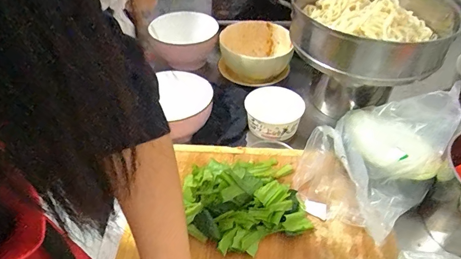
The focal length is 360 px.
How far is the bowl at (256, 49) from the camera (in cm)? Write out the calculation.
Edges: (219, 50), (294, 50)
True span: about 15.9 cm
Apparent span = 294 - 219 = 75 px
Distance from the camera = focal length * true span / apparent span = 360 * 15.9 / 75 = 76.3 cm
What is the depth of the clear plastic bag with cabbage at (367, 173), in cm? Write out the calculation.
Edges: (455, 83), (378, 245)
True span: about 26.9 cm
Apparent span = sqrt((455 - 378)^2 + (245 - 83)^2) = 179 px
Distance from the camera = focal length * true span / apparent span = 360 * 26.9 / 179 = 54.1 cm
